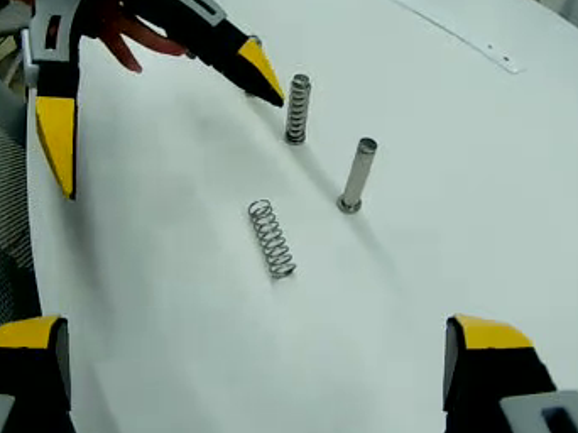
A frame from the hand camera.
Q1. Compute the depth of the loose spring at pixel column 269, row 239 in camera coordinates. [centimetres] Just the number.
A1. 22.3

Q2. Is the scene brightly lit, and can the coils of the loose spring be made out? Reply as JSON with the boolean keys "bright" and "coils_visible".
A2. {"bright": true, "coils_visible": true}

Q3. How far from the camera would you say the bare pin at pixel column 354, row 175 is, in centimetres? Just the number.
A3. 22.3

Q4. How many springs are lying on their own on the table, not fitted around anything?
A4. There is one spring lying on its own.

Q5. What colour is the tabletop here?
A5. The tabletop is white.

